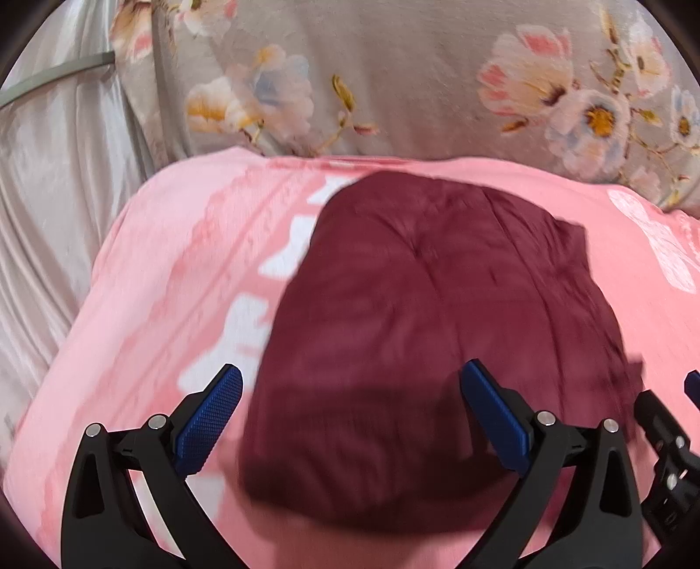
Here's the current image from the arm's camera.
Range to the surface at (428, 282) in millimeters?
147 millimetres
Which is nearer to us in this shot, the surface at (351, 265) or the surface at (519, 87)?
the surface at (351, 265)
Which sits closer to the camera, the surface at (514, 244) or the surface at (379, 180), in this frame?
the surface at (514, 244)
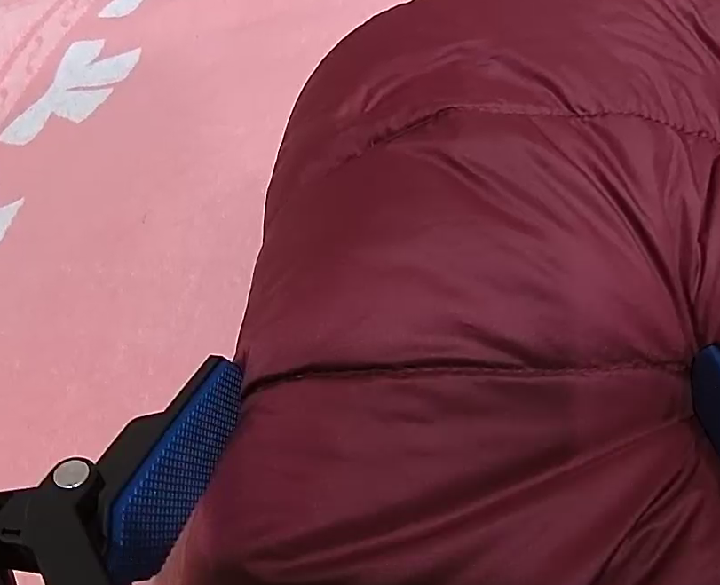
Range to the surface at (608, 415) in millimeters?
91 millimetres
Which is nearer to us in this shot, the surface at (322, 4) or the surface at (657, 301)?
the surface at (657, 301)
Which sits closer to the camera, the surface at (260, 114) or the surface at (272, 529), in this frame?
the surface at (272, 529)
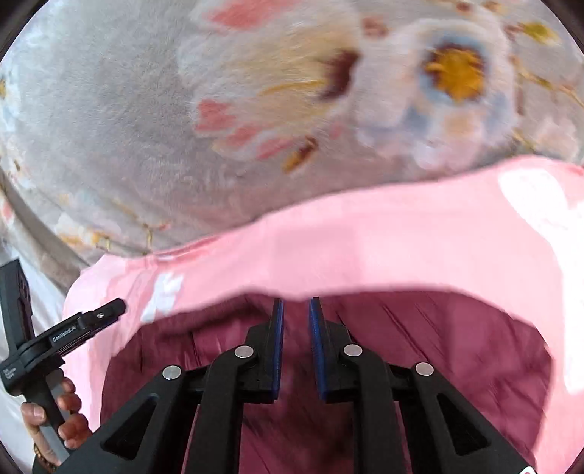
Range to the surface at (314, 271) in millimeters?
234 millimetres
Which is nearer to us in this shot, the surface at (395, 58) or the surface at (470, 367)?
the surface at (470, 367)
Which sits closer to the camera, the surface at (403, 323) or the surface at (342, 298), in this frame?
the surface at (403, 323)
